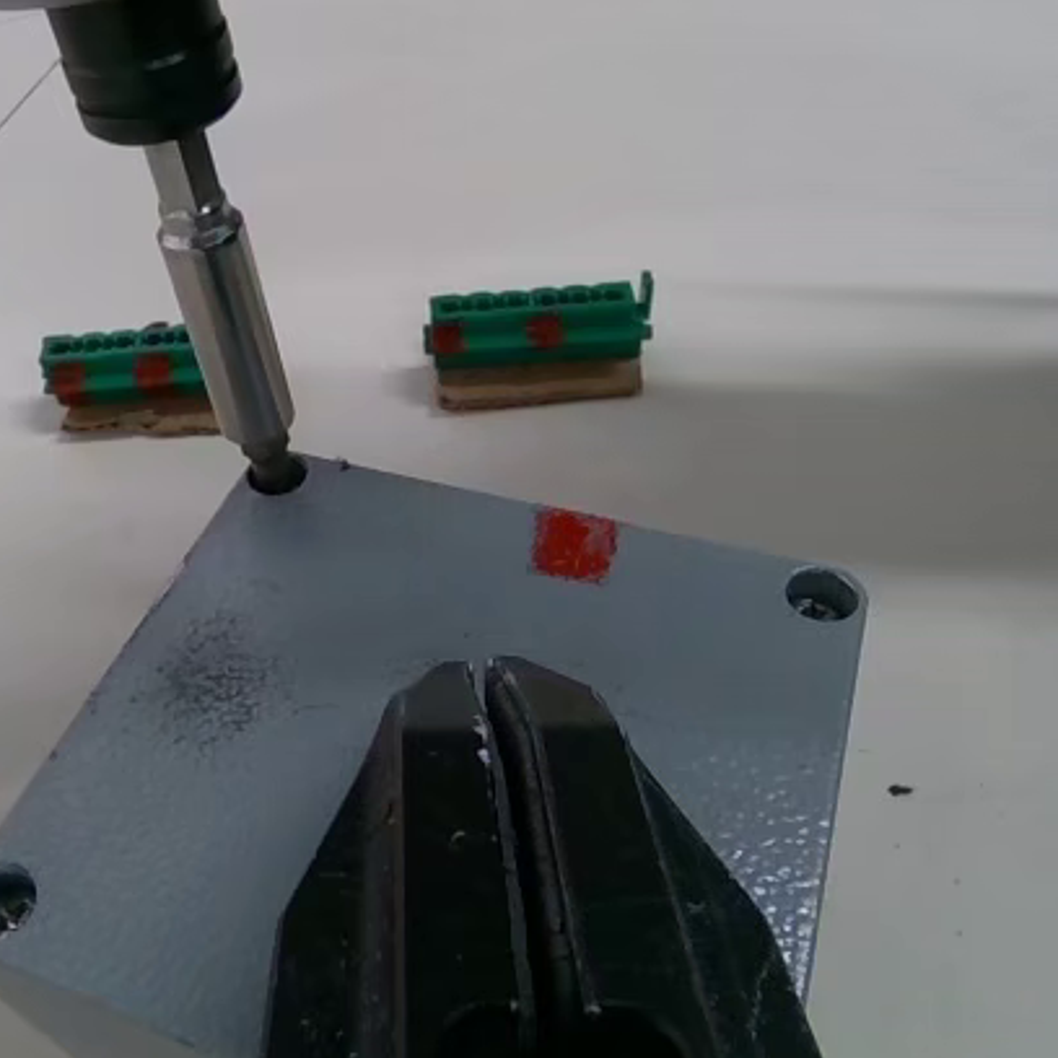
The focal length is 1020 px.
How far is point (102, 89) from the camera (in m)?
0.09
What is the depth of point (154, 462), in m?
0.22
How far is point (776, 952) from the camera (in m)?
0.06
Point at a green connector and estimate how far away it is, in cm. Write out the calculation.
Position in the image: (579, 320)
Opposite edges: (423, 339), (650, 314)
Span in the image = √((650 - 423)² + (339 - 314)²) = 228 px
Actual span ≈ 4.9 cm
Depth = focal length · actual span / span in the image = 1020 · 4.9 / 228 = 21.9 cm
